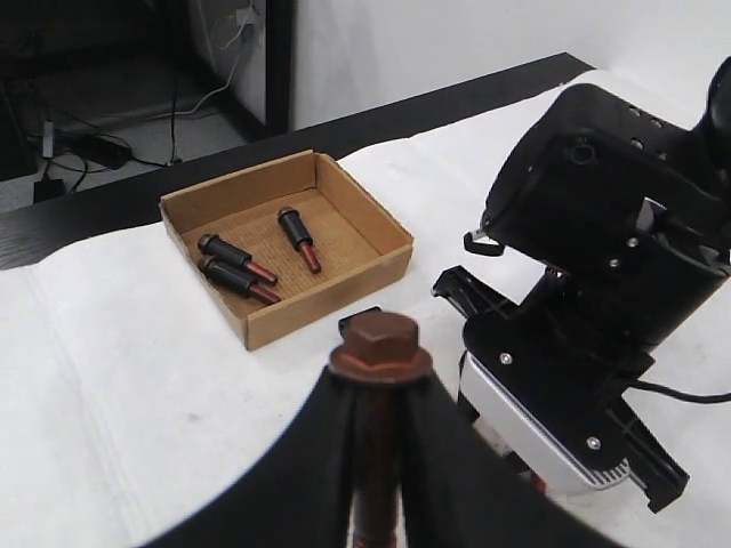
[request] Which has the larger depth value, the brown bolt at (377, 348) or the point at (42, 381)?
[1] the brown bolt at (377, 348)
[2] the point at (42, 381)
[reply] 2
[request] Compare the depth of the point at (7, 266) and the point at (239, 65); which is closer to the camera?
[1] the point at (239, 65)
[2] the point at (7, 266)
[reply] 2
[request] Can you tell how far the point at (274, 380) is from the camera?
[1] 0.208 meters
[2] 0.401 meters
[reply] 2
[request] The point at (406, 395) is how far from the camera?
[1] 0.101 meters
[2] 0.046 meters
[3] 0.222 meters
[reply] 1
